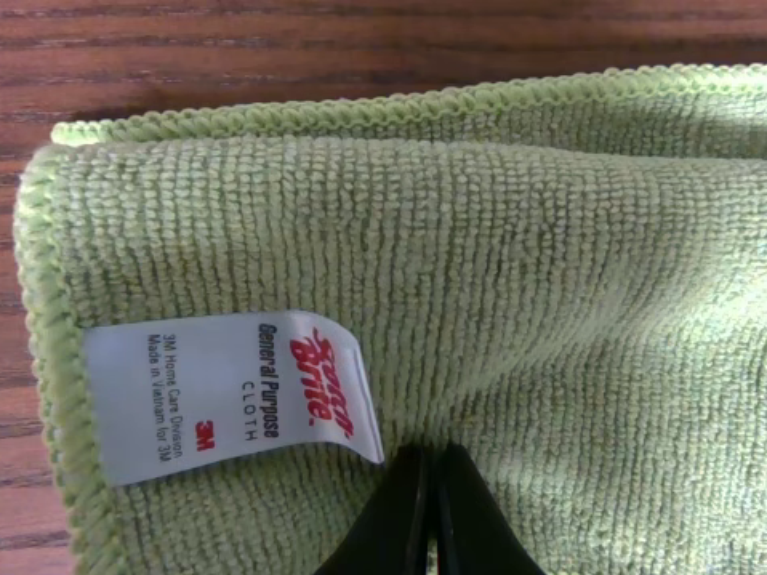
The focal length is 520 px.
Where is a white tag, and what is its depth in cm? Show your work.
Position in the image: (234, 385)
Edge pixels: (94, 406), (366, 382)
Size in pixels = √((366 − 94)² + (406 − 382)²) = 273 px
Actual size ≈ 4.1 cm
Distance = focal length × actual size / size in pixels = 520 × 4.1 / 273 = 7.8 cm
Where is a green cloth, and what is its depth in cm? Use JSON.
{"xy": [614, 253], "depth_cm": 8.3}
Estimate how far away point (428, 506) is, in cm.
8.0
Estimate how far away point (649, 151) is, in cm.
9.6
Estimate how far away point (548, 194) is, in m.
0.080
